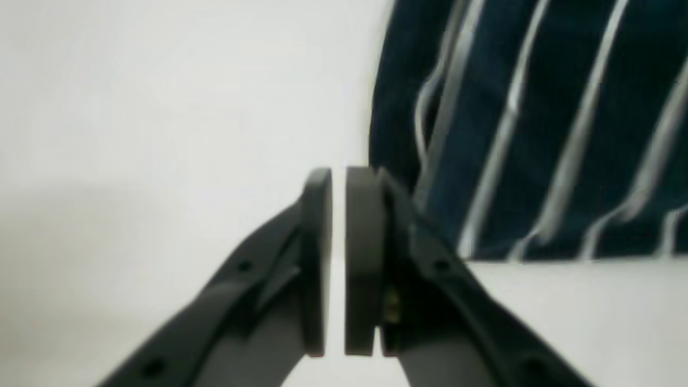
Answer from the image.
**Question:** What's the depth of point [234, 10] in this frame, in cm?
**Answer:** 21.5 cm.

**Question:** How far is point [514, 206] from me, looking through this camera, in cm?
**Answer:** 19.8 cm.

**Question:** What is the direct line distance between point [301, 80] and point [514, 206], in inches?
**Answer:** 4.5 in.

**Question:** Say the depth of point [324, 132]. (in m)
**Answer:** 0.204 m.

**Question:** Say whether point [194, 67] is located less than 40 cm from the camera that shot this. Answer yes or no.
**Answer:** Yes.

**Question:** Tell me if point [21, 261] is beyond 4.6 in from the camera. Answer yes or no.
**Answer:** Yes.

